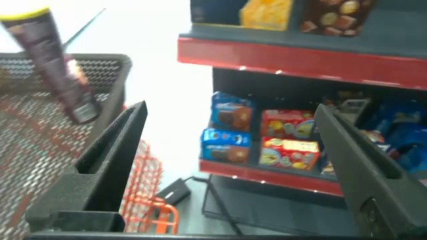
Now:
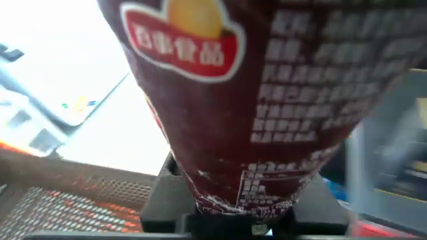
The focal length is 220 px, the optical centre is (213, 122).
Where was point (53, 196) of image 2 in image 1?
out of view
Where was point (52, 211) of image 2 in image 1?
out of view
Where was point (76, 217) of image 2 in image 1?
out of view
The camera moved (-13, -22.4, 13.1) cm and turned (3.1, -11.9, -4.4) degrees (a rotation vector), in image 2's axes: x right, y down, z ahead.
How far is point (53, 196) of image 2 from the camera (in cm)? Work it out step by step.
Same point in image 1: out of view, so can't triangulate
Estimated depth ≈ 42.7 cm
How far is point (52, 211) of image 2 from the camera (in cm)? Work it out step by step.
Same point in image 1: out of view, so can't triangulate
Estimated depth ≈ 40.8 cm
